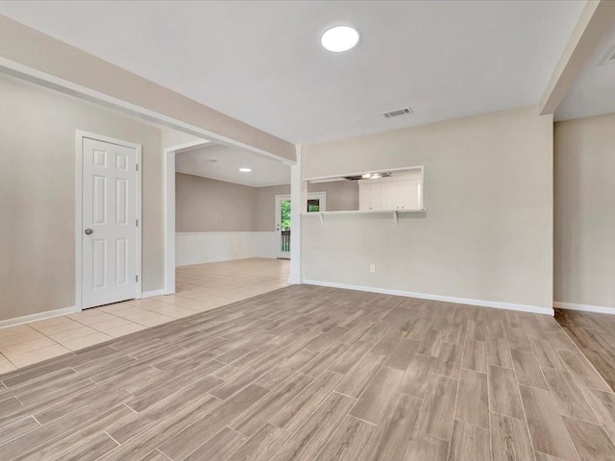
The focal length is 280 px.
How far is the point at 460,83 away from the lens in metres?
2.81

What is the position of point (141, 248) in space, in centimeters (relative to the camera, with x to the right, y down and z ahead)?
(-245, 26, 412)

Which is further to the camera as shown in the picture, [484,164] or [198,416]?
[484,164]

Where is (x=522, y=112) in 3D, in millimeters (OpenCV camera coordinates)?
(2614, -1433, 3385)

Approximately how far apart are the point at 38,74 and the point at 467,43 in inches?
129

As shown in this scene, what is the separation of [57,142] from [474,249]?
17.4 feet

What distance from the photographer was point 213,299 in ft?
13.3

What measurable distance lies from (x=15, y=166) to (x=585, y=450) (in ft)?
16.5

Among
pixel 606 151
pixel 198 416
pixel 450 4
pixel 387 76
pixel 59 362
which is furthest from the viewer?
pixel 606 151

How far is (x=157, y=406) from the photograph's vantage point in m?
1.60

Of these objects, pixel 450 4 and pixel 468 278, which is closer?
pixel 450 4

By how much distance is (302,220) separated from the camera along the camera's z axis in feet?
16.9

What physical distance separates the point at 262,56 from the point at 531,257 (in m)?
3.72

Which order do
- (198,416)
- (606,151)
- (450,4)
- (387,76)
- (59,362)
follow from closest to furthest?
(198,416)
(450,4)
(59,362)
(387,76)
(606,151)

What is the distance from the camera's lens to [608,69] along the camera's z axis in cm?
254

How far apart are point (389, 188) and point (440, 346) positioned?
2.65 m

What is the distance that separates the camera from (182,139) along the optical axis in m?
4.13

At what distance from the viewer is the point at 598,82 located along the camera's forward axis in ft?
9.01

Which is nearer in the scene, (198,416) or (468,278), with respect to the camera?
(198,416)

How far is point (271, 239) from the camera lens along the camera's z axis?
31.5 ft

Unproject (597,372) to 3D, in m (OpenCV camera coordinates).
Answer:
(2.07, 1.01, 1.99)

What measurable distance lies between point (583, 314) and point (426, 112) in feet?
10.3

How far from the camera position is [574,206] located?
3617 mm
